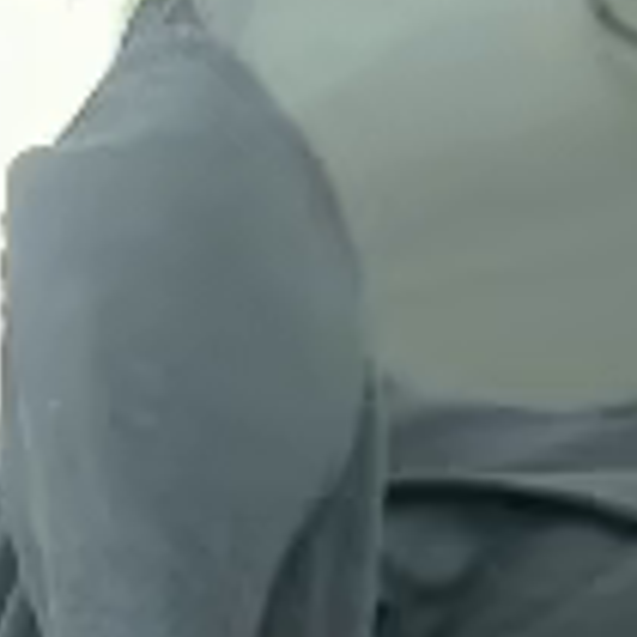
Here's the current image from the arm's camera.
### Based on this photo, what's the distance between pixel (494, 500) and pixel (81, 33)?
a: 28.0 centimetres
b: 120.3 centimetres
c: 58.0 centimetres
c

### Distance of pixel (549, 524) from the lens?
a: 9.3 centimetres
b: 42.7 centimetres
c: 19.9 centimetres
b

### I'd like the distance from the camera to pixel (476, 439).
a: 131.1 centimetres
b: 212.0 centimetres
c: 50.2 centimetres
d: 81.1 centimetres
c

